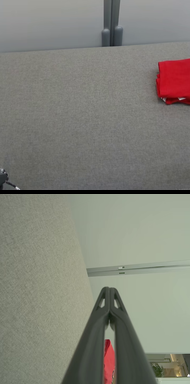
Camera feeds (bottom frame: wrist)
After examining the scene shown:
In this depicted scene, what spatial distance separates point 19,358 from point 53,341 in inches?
2.59

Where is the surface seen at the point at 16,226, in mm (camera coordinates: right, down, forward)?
(-95, -76, 159)

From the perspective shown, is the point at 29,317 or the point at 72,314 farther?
the point at 72,314

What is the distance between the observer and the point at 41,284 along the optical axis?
200 millimetres

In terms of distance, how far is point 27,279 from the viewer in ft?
0.569

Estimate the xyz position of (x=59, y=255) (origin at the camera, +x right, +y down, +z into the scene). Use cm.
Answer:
(-6.8, -6.5, 25.1)

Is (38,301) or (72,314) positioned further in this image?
(72,314)

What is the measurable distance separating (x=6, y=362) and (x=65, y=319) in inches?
4.99

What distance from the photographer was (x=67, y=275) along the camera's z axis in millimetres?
276

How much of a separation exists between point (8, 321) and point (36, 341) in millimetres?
56

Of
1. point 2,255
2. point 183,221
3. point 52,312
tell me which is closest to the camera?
point 2,255

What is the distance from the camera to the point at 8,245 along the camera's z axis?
0.482ft

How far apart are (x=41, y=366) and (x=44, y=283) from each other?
0.400 feet

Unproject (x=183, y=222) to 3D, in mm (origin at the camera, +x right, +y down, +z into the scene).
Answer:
(339, -257, 456)

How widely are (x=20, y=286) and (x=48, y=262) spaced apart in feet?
0.230

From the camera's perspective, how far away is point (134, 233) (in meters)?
0.515

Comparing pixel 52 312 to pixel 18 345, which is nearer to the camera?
pixel 18 345

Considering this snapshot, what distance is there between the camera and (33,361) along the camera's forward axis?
6.98 inches

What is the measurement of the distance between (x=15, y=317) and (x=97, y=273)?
49.3 centimetres

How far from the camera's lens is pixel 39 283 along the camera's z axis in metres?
0.195

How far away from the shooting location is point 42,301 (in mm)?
200

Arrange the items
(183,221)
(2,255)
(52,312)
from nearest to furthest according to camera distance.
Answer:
(2,255)
(52,312)
(183,221)

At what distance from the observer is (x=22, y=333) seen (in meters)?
0.163
